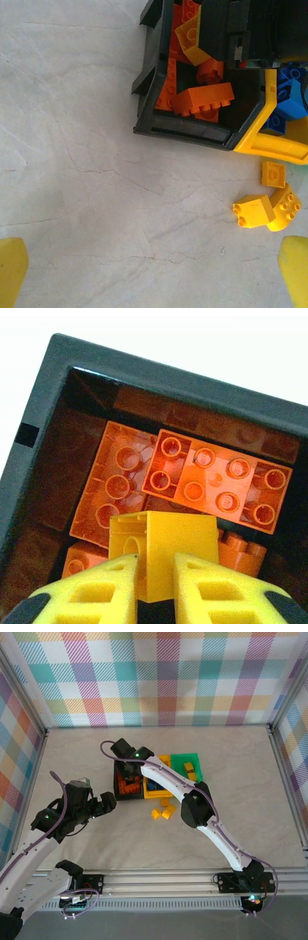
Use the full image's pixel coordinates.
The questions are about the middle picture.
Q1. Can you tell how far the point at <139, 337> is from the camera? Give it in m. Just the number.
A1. 0.162

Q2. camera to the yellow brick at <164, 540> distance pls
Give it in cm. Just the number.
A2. 9.1

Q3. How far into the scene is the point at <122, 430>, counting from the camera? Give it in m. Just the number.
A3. 0.132

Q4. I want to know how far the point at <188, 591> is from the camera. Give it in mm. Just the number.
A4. 64

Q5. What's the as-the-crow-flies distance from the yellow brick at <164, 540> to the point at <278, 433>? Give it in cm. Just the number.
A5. 5.3

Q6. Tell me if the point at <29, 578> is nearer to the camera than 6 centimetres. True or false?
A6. false

